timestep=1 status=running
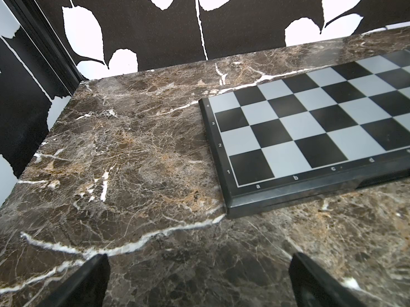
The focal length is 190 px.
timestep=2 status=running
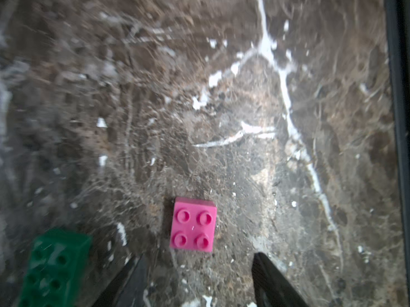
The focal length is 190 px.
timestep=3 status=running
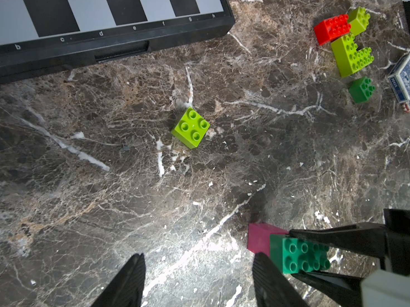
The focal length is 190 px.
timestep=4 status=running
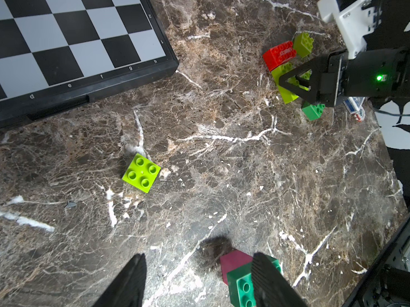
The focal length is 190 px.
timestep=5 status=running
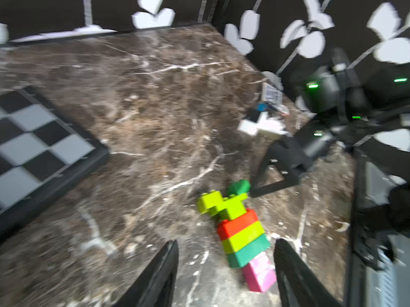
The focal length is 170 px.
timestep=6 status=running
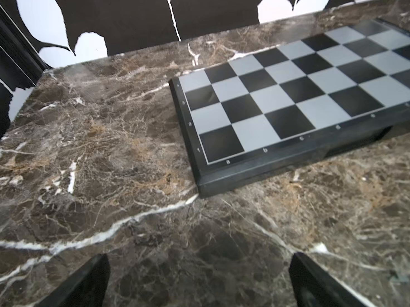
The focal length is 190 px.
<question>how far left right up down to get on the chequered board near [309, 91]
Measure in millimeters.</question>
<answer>Right 110 mm, up 58 mm</answer>
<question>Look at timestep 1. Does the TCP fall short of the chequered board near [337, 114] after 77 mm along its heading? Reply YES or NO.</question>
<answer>YES</answer>
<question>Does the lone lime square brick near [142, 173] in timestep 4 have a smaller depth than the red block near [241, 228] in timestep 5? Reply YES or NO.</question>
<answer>YES</answer>
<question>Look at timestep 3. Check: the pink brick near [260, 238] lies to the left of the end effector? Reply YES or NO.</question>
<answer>NO</answer>
